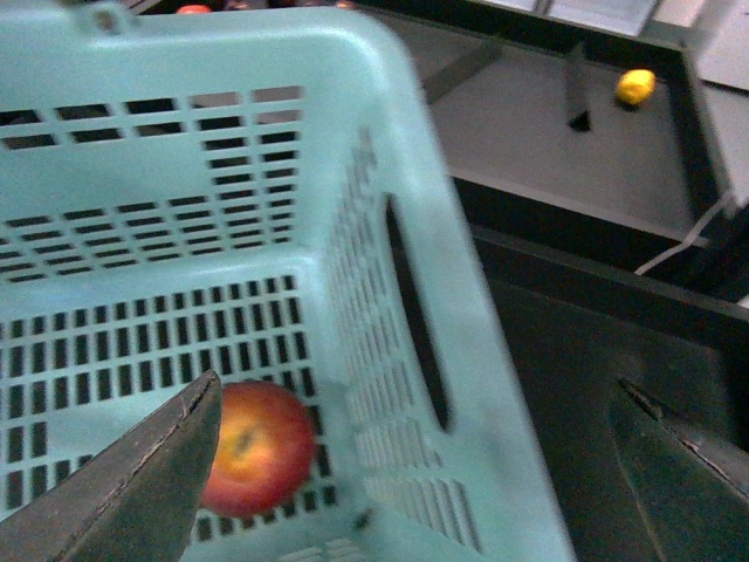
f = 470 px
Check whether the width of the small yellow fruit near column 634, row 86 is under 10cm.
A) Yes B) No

A

